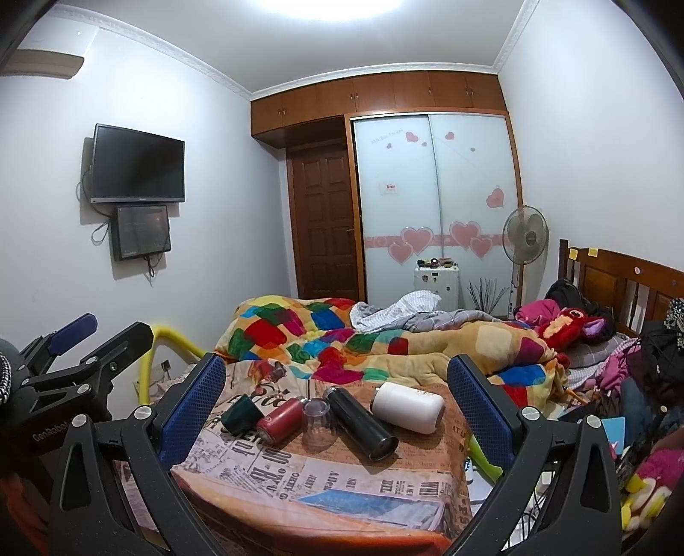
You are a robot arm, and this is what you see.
Which is further off, the spot at pixel (428, 455) or the spot at pixel (459, 197)?
Answer:
The spot at pixel (459, 197)
Depth-wise, the spot at pixel (214, 152) or the spot at pixel (421, 252): which comes first?
Answer:
The spot at pixel (214, 152)
Guess how far the spot at pixel (133, 394) is from the lens. [meters]
Answer:
1.08m
Is the spot at pixel (338, 102) at less than 3m from the camera?
Answer:
Yes
Please report the distance between the lens and the spot at pixel (378, 214). [meters]
Answer:
2.28m
What's the spatial distance between the spot at pixel (378, 214) and the spot at pixel (421, 252), in meters?
Answer:
0.51m
Between the spot at pixel (459, 197) and the spot at pixel (428, 455), how far is it, in meters?
Answer:
2.16m
